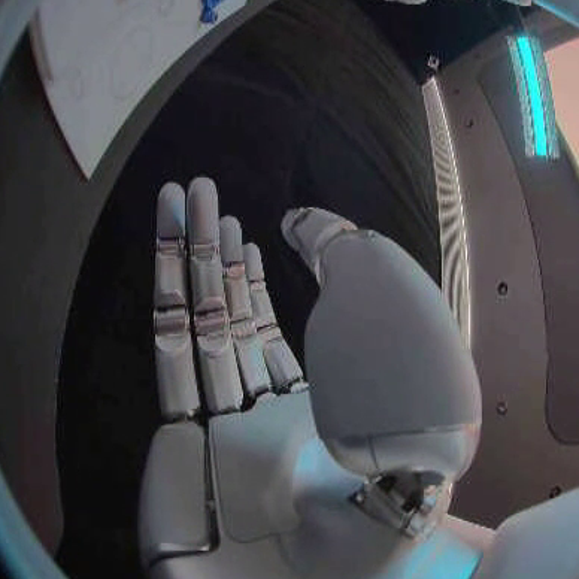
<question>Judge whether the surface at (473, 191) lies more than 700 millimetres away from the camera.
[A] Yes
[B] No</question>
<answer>A</answer>
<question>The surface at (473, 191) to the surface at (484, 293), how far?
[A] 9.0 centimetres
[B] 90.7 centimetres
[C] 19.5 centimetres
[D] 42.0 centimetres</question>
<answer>B</answer>
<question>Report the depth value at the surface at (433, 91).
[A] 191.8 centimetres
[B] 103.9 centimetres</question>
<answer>A</answer>
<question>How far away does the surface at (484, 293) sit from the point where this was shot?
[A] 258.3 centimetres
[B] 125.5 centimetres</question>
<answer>B</answer>
